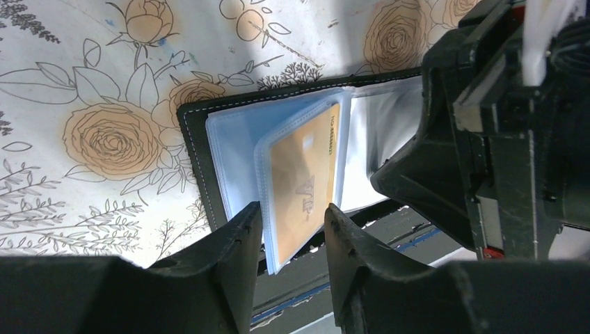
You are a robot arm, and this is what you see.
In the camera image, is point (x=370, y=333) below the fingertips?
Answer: Yes.
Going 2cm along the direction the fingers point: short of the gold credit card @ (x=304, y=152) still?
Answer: Yes
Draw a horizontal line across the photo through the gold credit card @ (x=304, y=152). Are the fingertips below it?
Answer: Yes.
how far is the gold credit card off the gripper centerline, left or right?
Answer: It comes to 0.6cm to the right.
